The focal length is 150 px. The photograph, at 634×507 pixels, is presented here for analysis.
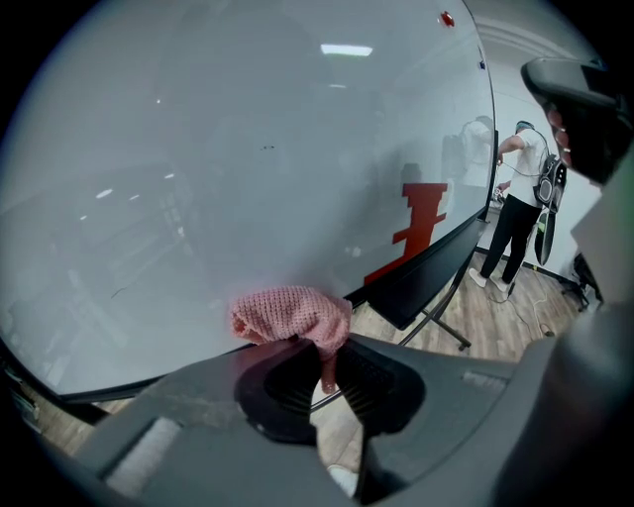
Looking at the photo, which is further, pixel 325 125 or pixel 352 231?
pixel 352 231

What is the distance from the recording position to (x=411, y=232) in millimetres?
137

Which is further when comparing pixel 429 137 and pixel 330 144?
pixel 429 137

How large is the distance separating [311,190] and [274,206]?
0.069ft

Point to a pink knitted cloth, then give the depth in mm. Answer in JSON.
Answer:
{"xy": [291, 314], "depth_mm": 96}

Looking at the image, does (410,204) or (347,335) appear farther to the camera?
(410,204)

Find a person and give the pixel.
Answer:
(521,198)

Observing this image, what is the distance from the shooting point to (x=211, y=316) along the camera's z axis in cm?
7.1

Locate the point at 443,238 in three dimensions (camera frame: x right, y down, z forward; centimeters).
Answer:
(19.9, -3.0, 19.8)

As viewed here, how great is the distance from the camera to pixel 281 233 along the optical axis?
76mm

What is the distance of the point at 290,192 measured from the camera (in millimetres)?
70

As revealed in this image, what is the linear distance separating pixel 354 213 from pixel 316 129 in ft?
0.176

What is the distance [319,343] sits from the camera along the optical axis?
9.1 centimetres

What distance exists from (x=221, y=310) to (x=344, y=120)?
137 millimetres

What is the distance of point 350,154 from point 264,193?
2.12 inches

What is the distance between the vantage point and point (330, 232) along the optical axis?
9.0 cm

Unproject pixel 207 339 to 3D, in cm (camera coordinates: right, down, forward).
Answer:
(-7.0, 5.2, 7.4)

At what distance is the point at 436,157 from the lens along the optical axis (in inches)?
4.67

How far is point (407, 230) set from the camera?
13.1 centimetres
